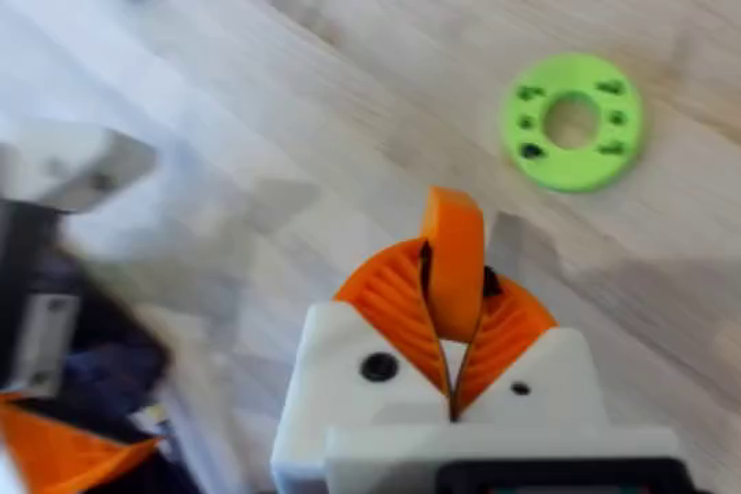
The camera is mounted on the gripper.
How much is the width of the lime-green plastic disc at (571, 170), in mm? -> 88 mm
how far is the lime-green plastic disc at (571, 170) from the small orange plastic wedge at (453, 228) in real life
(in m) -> 0.159 m
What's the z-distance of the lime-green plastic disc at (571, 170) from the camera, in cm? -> 32.2 cm
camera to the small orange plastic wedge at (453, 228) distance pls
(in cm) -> 18.9 cm
